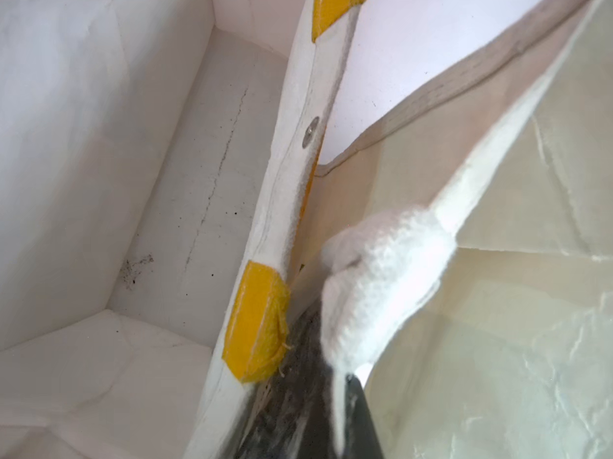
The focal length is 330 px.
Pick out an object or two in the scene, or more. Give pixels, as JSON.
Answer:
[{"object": "white webbing handle", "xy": [372, 279]}]

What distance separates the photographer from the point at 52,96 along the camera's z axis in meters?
0.18

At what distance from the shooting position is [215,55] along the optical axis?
34.6 cm

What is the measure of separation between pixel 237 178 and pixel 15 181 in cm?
18.7

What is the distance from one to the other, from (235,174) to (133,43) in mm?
141

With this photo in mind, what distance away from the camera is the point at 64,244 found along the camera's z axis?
227mm

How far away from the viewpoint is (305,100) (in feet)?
0.47

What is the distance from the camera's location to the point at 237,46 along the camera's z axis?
0.35 meters

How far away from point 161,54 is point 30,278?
0.560ft

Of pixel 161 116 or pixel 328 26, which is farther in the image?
pixel 161 116

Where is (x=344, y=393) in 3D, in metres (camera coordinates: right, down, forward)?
(0.009, 0.034, 0.075)

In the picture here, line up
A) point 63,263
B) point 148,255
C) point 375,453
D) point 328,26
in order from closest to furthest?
point 375,453 < point 328,26 < point 63,263 < point 148,255

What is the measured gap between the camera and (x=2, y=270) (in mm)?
181

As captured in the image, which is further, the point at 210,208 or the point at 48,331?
the point at 210,208

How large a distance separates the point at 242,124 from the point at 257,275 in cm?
25.2

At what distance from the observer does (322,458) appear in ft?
0.22

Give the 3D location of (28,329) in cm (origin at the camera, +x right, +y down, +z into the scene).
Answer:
(-16.6, 5.5, 21.7)

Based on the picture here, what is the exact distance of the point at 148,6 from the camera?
22.3cm
